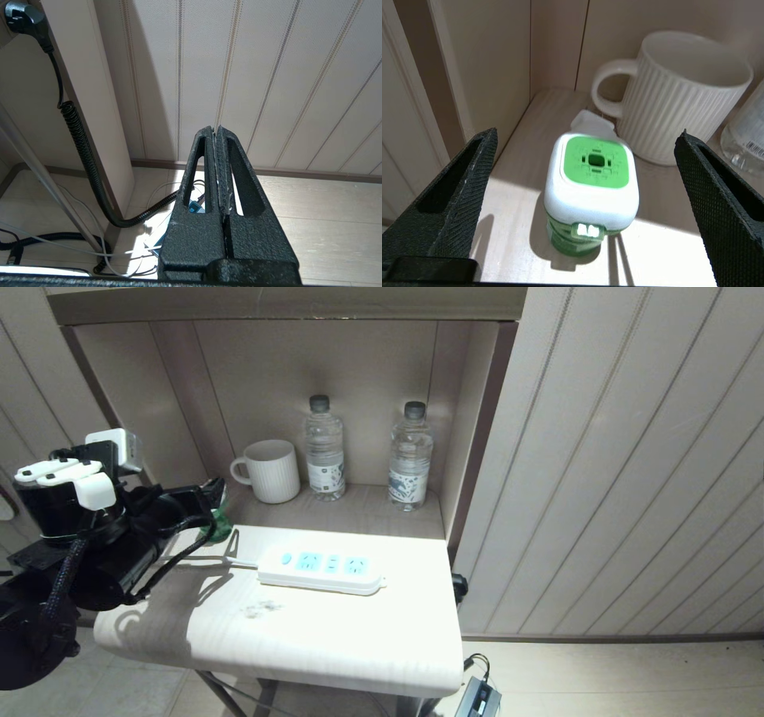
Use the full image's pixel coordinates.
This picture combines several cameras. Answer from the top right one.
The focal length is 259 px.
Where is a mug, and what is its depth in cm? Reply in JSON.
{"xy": [680, 95], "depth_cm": 19.2}
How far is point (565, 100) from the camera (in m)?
0.316
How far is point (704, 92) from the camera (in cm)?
18.4
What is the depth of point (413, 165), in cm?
63.9
